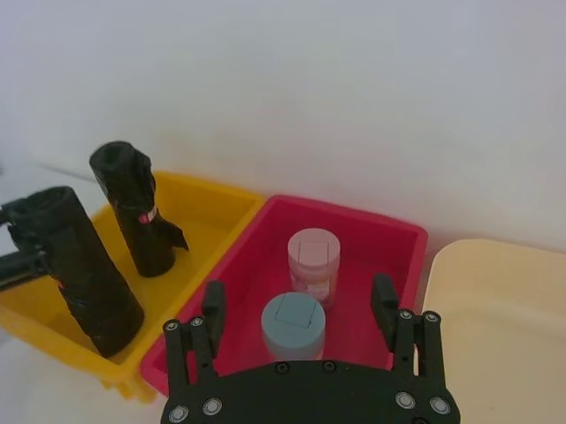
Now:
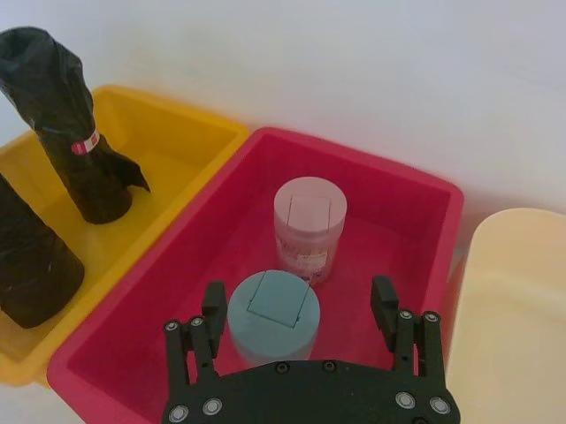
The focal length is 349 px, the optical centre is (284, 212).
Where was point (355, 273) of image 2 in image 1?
[354, 301]
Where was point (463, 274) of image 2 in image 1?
[427, 287]
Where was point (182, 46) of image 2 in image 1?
[212, 141]
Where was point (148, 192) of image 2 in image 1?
[187, 251]
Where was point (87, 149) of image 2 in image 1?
[150, 219]
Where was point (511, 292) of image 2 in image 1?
[479, 308]
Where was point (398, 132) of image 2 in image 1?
[374, 191]
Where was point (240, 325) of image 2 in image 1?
[271, 328]
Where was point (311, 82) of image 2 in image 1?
[308, 161]
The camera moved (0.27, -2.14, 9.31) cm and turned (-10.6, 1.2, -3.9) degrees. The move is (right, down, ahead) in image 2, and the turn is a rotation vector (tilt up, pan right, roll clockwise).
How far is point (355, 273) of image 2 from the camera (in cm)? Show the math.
Same point in image 1: (354, 301)
Lens distortion: small
With the camera's turn undone = (354, 301) rotated by (10.6, -1.2, 3.9) degrees = (341, 239)
Parallax in y = 239 - 273 = -34 px
Pixels from centre = 239 - 212 = 27 px
Depth = (focal length × move down - pixels from centre × move ahead) / parallax = (349 × (-2.14) - 27 × 9.31) / (-34) = (-746.86 - 251.37) / (-34) = -998.23 / (-34) = 29.4 cm
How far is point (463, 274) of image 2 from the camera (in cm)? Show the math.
Same point in image 1: (427, 287)
Lens distortion: small
With the camera's turn undone = (427, 287) rotated by (10.6, -1.2, 3.9) degrees = (412, 230)
Parallax in x = 412 - 463 = -51 px
Pixels from centre = 412 - 284 = 128 px
Depth = (focal length × move right - pixels from centre × move ahead) / parallax = (349 × 0.27 - 128 × 9.31) / (-51) = (94.23 - 1191.68) / (-51) = -1097.45 / (-51) = 21.5 cm
